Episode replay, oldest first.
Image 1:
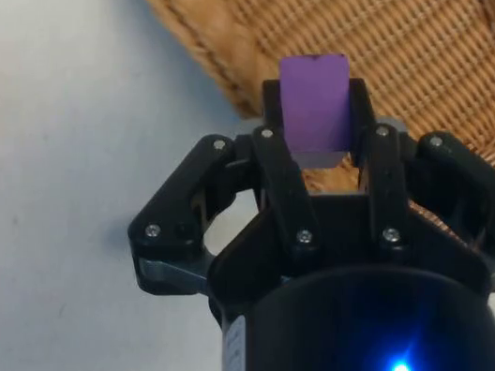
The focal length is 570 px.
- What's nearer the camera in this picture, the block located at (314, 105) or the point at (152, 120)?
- The block located at (314, 105)
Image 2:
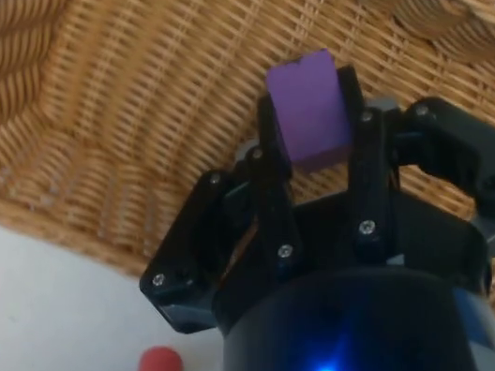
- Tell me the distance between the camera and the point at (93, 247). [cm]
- Around 26.6 centimetres
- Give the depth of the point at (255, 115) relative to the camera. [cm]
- Around 29.6 centimetres
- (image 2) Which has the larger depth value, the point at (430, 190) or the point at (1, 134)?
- The point at (430, 190)
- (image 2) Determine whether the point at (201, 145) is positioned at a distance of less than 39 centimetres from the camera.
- Yep
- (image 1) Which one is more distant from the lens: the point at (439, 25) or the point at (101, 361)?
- The point at (101, 361)
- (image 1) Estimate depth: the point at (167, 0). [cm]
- Around 29.6 centimetres
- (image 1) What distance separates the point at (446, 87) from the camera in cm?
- Around 39.3 centimetres
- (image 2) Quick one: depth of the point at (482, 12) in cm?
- Around 23.4 centimetres
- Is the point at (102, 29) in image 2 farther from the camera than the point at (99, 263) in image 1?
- Nope
